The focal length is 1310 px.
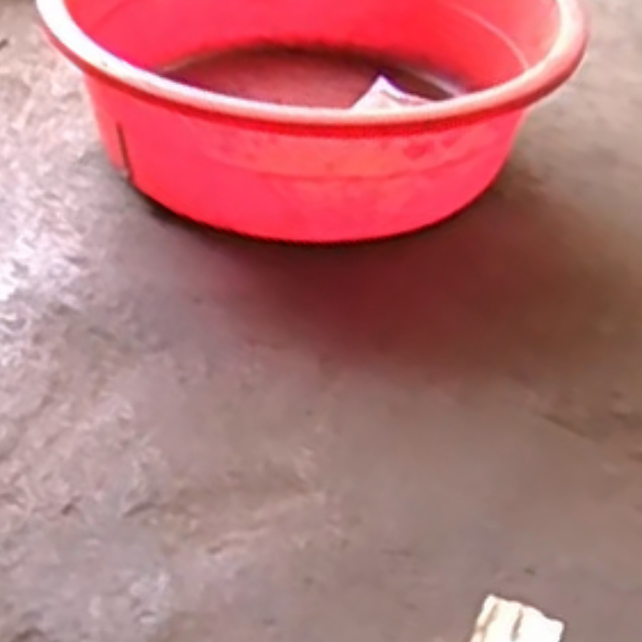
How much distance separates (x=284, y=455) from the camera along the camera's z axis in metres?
1.127

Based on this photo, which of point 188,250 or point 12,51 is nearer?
point 188,250

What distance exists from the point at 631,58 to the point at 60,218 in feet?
2.627

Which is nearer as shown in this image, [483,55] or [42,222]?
[42,222]

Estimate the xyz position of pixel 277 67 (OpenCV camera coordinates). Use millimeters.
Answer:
(-56, -314, 1655)

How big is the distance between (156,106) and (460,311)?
35.9 cm

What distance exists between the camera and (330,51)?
169.7cm

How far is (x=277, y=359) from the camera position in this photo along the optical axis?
48.56 inches

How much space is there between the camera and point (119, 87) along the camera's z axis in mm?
1316

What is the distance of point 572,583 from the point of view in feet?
3.402

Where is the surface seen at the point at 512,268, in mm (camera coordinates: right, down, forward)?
(197, -53, 1373)

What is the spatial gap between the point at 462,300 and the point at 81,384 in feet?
1.300

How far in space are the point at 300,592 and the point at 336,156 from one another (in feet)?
1.511

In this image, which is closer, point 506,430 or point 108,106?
point 506,430

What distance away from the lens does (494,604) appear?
3.169ft

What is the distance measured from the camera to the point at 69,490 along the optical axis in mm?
1075

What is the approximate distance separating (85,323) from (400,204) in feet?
1.119

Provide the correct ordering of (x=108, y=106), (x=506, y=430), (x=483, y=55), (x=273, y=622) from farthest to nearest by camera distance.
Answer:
(x=483, y=55) → (x=108, y=106) → (x=506, y=430) → (x=273, y=622)

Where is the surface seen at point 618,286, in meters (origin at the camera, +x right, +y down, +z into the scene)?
(0.300, -0.033, 1.359)

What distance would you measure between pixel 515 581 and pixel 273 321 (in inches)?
15.09

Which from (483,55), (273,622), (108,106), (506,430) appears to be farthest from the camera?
(483,55)

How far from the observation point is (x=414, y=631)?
3.193ft

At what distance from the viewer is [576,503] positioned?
3.633ft
